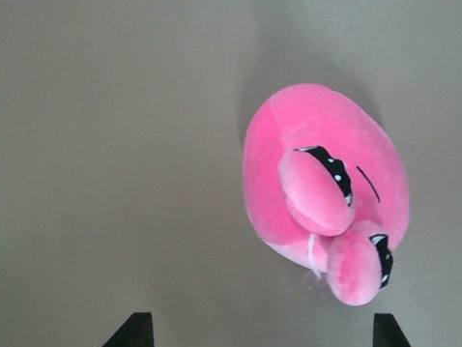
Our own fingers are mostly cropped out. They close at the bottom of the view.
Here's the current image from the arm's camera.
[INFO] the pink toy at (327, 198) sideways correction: 3.3 cm right.
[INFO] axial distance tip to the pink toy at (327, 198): 6.2 cm.
